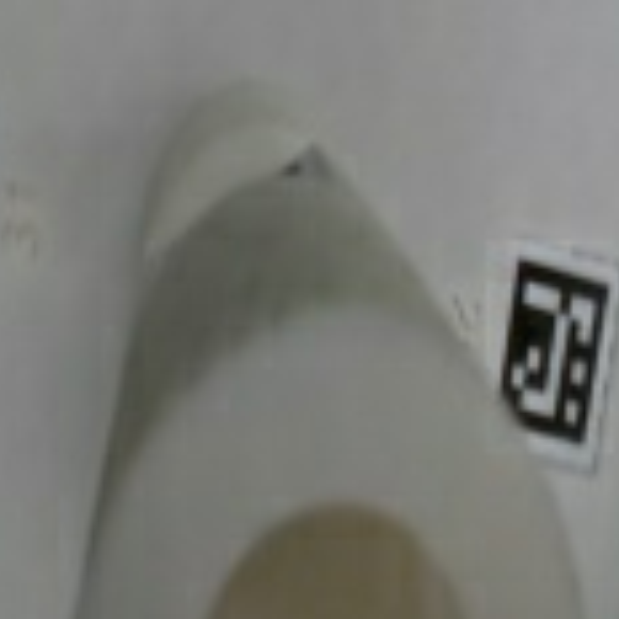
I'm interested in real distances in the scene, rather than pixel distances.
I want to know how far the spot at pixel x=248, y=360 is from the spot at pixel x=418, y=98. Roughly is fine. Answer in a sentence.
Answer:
I'd say 10 cm.
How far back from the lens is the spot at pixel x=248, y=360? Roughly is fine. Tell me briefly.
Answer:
Around 7 cm.
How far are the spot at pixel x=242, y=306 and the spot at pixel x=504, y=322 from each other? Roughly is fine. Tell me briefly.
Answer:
Straight line: 11 cm.
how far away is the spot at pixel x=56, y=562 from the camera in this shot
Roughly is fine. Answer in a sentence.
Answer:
It's roughly 16 cm from the lens.
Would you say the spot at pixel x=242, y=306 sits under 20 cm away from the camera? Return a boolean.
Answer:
True
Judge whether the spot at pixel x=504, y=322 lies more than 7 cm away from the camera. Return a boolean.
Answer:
True
